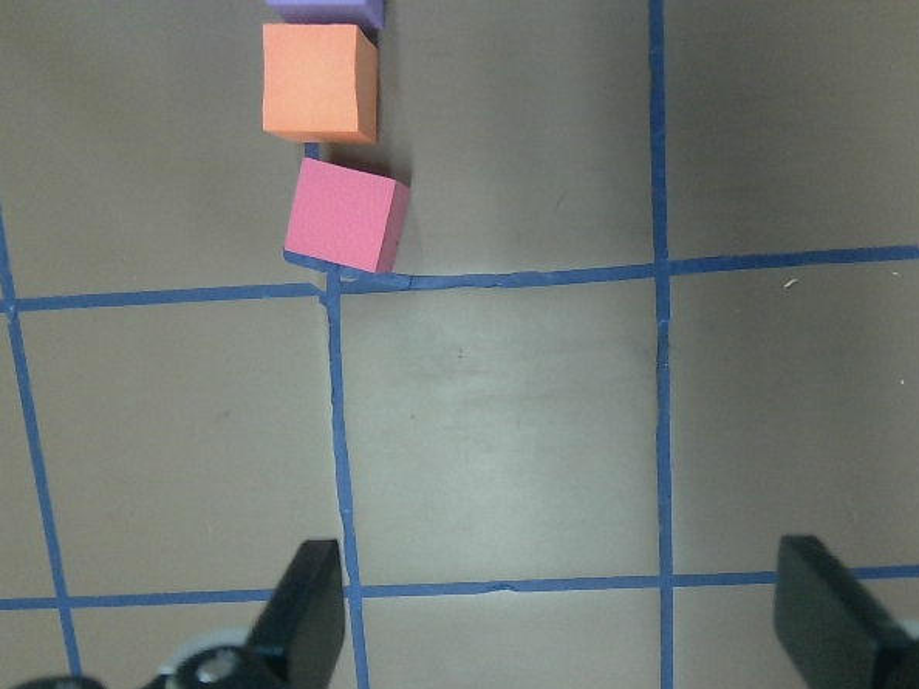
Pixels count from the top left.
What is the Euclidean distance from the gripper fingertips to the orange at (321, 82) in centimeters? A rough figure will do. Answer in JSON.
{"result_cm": 37}
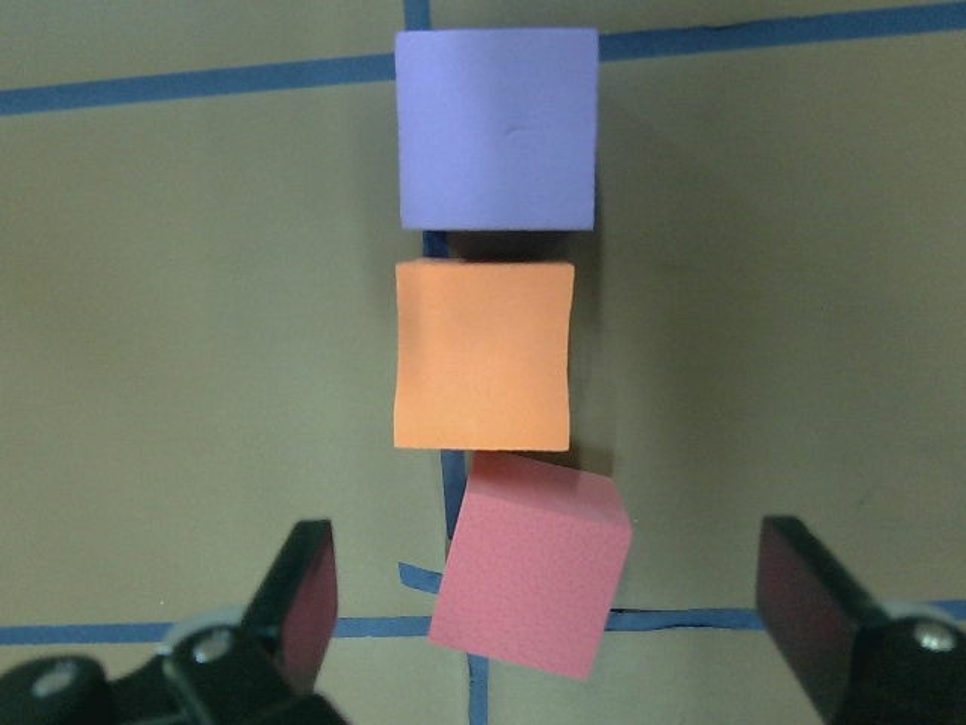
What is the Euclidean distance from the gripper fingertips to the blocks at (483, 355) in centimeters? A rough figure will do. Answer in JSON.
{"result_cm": 8}
